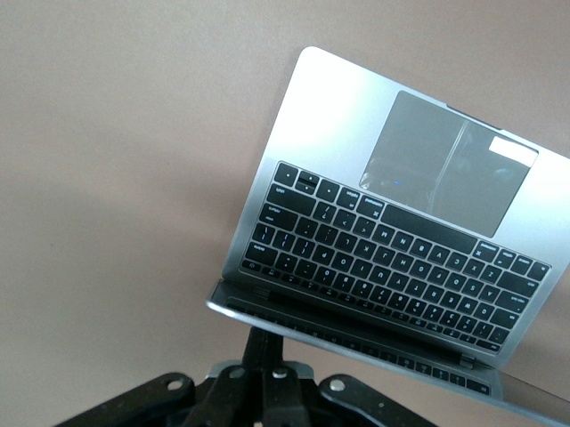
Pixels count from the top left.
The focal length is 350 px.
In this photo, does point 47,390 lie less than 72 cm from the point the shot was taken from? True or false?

True

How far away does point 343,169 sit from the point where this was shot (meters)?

0.290 m

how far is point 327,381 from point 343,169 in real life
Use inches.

8.0 in

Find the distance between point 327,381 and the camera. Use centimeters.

11.2 cm

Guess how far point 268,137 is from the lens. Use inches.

11.3 in

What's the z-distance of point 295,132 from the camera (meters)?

0.281 m

